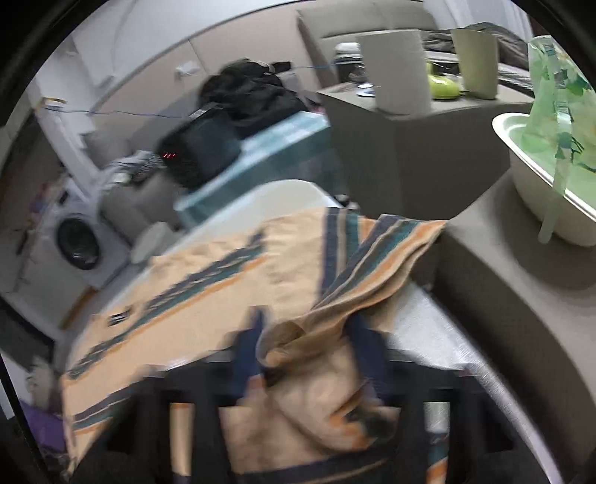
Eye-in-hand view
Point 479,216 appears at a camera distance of 11.2 centimetres.
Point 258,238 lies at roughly 24.5 centimetres from the camera.
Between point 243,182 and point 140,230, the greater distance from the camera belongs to point 140,230.
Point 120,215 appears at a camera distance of 112.3 centimetres.
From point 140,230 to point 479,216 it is 171.5 centimetres.
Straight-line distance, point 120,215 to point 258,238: 150.2 centimetres.
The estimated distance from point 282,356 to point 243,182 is 65.9 centimetres.
